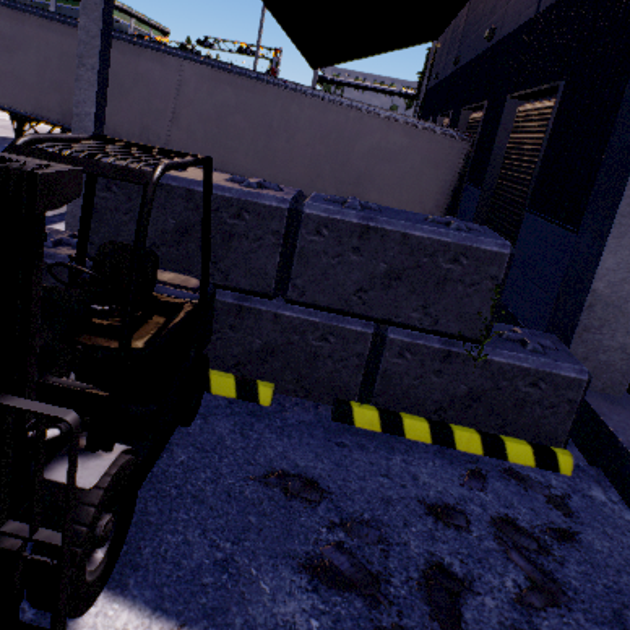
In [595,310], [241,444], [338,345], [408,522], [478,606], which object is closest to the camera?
[478,606]

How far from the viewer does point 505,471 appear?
4.74 m

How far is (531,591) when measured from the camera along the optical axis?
353 centimetres

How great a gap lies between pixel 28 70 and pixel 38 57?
1.49 ft

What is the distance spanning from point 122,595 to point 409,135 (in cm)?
1216

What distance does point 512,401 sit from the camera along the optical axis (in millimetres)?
5075

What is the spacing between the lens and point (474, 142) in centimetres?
1260

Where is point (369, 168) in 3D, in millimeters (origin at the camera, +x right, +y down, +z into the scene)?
(1398, -3857, 13215)

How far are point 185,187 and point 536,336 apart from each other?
388cm

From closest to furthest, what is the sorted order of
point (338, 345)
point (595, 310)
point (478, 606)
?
point (478, 606)
point (338, 345)
point (595, 310)

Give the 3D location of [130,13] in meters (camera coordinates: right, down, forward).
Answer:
(-28.33, -46.37, 74.76)

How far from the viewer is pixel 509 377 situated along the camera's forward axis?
197 inches

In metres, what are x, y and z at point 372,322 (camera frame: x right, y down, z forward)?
(0.54, 0.05, 5.00)

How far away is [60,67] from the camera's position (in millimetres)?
12965

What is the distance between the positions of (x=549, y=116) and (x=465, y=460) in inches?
258

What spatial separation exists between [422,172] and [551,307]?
7.32 meters

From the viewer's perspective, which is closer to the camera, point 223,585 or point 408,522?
point 223,585

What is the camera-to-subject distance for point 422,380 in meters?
5.08

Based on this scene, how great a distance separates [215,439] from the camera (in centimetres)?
430

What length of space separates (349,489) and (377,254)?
199 centimetres

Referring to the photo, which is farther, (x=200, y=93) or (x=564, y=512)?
(x=200, y=93)

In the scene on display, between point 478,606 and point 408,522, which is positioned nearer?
point 478,606

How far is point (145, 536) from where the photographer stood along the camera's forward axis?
3268 millimetres
